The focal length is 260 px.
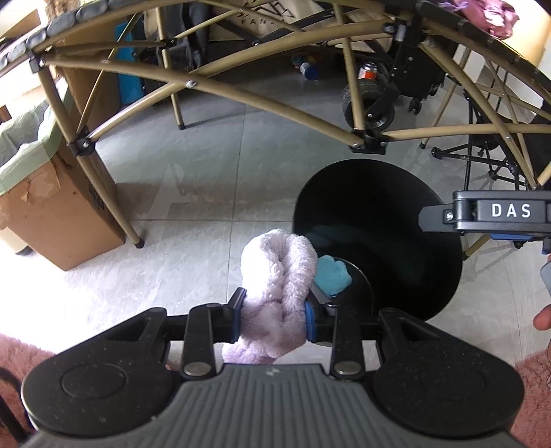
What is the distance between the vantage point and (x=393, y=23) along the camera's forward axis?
0.501 feet

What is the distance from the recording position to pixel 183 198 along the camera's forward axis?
2.001ft

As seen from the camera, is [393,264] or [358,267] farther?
[358,267]

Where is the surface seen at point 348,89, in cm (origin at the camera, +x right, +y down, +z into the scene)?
(23.4, -44.3, 70.0)

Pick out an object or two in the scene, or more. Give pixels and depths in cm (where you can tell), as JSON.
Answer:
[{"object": "tiled floor", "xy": [206, 206], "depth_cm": 60.1}, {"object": "folding table", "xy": [240, 88]}, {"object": "fluffy pale-lilac cloth", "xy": [275, 293], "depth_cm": 12.9}]

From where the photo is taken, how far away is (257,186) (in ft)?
2.091

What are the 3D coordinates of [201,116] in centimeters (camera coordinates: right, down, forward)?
(-24.5, -38.1, 78.2)

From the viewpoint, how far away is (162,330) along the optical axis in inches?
3.14

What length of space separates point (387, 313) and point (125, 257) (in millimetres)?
580

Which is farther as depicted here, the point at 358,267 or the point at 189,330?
the point at 358,267

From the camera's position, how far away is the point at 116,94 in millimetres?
752

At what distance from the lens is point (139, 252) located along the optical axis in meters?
0.530

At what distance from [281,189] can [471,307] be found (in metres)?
0.583

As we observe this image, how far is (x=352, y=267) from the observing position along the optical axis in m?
0.533

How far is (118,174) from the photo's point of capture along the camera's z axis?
2.117 ft

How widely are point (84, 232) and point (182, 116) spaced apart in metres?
0.535

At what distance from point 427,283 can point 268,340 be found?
11.41 inches

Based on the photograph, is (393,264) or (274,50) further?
(393,264)
